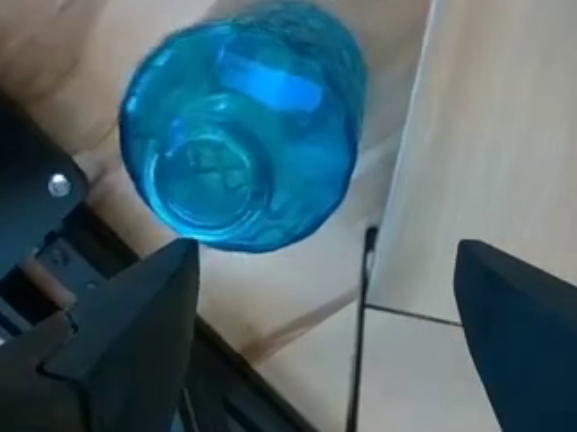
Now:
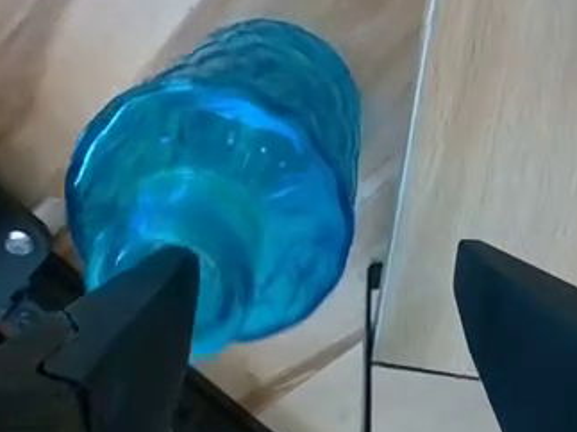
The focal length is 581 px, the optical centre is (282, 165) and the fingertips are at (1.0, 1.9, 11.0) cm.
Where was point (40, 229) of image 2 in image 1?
[78, 174]
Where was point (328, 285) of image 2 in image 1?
[328, 210]
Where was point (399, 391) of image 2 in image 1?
[389, 338]
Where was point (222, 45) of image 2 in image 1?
[256, 9]
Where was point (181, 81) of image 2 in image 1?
[222, 27]
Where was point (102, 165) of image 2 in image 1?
[153, 90]
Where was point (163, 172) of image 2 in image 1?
[204, 95]
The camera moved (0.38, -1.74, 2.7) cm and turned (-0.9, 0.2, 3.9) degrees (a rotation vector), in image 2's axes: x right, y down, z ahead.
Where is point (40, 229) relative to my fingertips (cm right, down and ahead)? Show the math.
In image 1: (78, 174)
Lens distortion: small
Without the rotation = (78, 174) rotated by (0.9, -0.2, -3.9) degrees = (77, 179)
Parallax in y = 179 − 229 = -50 px
Pixels from centre = 179 − 165 = 14 px
Depth = (focal length × move down − pixels from centre × move ahead) ÷ parallax = (581 × (-1.74) − 14 × 2.7) ÷ (-50) = (-1010.94 − 37.8) ÷ (-50) = -1048.74 ÷ (-50) = 21.0 cm
Right of the camera = (x − centre x) × depth ÷ focal length = (40 − 282) × 21.0 ÷ 581 = -8.7 cm
Down from the camera = (y − centre y) × depth ÷ focal length = (229 − 165) × 21.0 ÷ 581 = 2.3 cm
Offset = (right, down, depth) − fingertips = (-8.7, 2.3, 21.0) − (1.0, 1.9, 11.0) = (-9.7, 0.4, 10.0) cm
If I closed now, would that point be between the fingertips? no
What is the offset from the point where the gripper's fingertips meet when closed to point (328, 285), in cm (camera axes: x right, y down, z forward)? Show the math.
In image 1: (328, 210)
Lens distortion: small
Without the rotation = (328, 210) rotated by (0.9, -0.2, -3.9) degrees = (329, 198)
Parallax in y = 198 − 285 = -87 px
Pixels from centre = 198 − 165 = 33 px
Depth = (focal length × move down − pixels from centre × move ahead) ÷ parallax = (581 × (-1.74) − 33 × 2.7) ÷ (-87) = (-1010.94 − 89.1) ÷ (-87) = -1100.04 ÷ (-87) = 12.6 cm
Right of the camera = (x − centre x) × depth ÷ focal length = (328 − 282) × 12.6 ÷ 581 = 1.0 cm
Down from the camera = (y − centre y) × depth ÷ focal length = (285 − 165) × 12.6 ÷ 581 = 2.6 cm
Offset = (right, down, depth) − fingertips = (1.0, 2.6, 12.6) − (1.0, 1.9, 11.0) = (0.0, 0.7, 1.6) cm
If I closed now, would that point be between the fingertips? maybe
